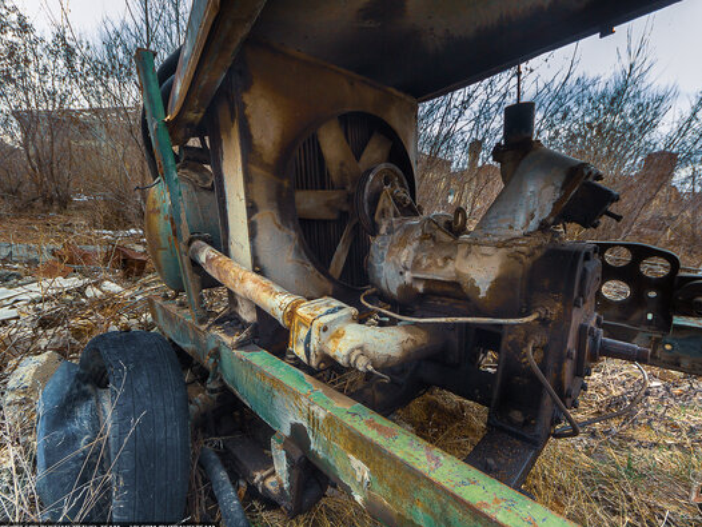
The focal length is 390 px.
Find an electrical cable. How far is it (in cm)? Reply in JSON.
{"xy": [446, 319], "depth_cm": 112.6}
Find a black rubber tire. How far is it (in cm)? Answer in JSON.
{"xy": [143, 424], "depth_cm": 126.5}
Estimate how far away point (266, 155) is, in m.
1.52
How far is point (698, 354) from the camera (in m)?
1.50
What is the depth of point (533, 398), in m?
1.20
